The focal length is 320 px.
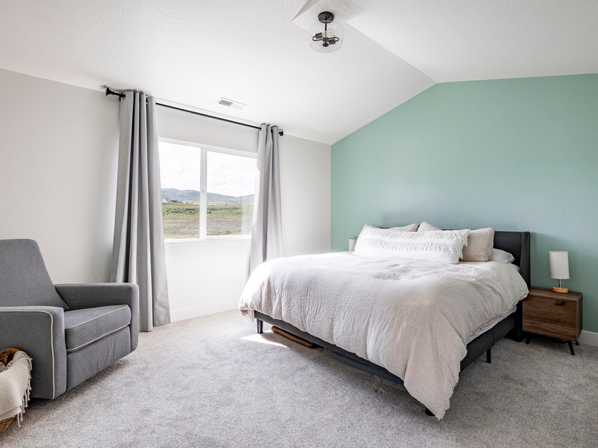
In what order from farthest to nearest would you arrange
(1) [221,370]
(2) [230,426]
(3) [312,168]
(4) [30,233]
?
(3) [312,168] > (4) [30,233] > (1) [221,370] > (2) [230,426]

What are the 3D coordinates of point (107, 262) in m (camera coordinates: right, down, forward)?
(-1.83, 0.37, 3.11)

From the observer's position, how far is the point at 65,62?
2.60 m

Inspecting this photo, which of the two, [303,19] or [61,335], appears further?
[303,19]

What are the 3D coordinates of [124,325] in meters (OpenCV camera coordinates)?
(-1.25, 0.73, 2.34)

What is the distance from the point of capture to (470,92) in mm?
3474

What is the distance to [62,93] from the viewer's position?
2876 mm

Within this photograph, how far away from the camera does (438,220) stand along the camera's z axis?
375 centimetres

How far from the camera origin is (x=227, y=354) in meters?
2.60

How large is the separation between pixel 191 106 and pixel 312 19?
171 centimetres

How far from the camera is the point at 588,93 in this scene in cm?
276

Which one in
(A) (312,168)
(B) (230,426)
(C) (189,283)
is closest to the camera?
(B) (230,426)

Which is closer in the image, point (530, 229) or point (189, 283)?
point (530, 229)

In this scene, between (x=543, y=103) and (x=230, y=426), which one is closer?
(x=230, y=426)

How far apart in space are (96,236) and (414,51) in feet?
11.2

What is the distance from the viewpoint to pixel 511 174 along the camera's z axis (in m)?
3.19

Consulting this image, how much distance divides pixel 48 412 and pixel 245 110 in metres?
3.15

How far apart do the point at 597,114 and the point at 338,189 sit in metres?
3.02

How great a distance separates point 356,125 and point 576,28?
2632 mm

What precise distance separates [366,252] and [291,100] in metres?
1.93

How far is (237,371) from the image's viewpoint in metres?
2.30

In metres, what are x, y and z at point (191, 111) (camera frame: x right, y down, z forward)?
(-1.19, -1.25, 3.58)

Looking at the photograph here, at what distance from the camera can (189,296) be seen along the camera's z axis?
363 centimetres
